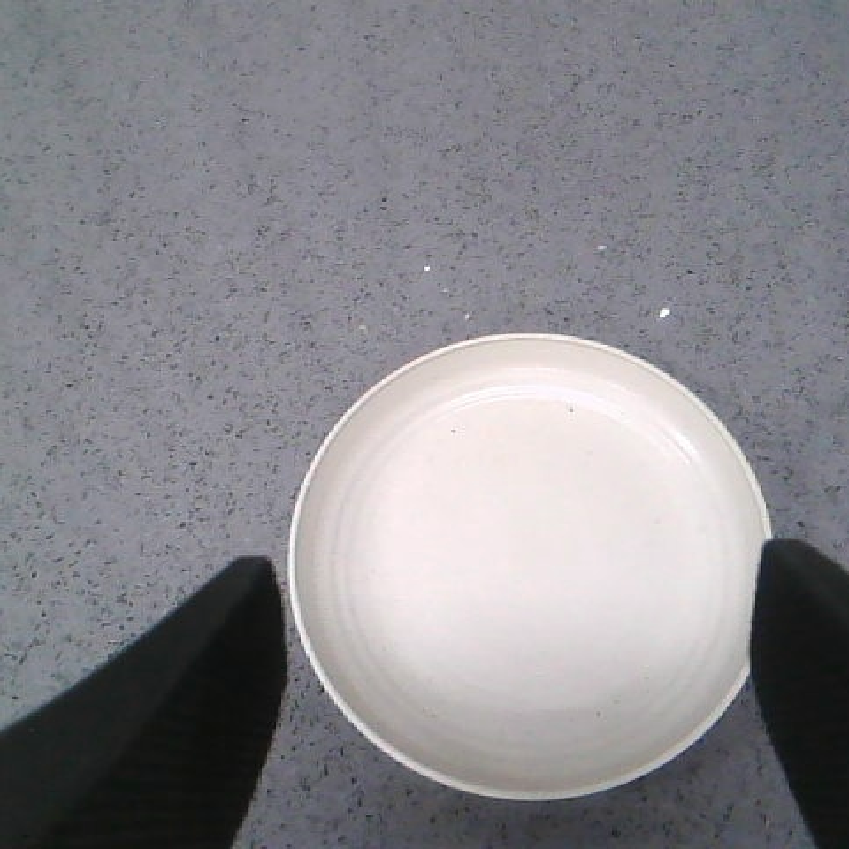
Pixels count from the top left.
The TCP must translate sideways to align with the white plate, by 1.2 cm to the right.
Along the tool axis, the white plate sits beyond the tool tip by 22.9 cm.
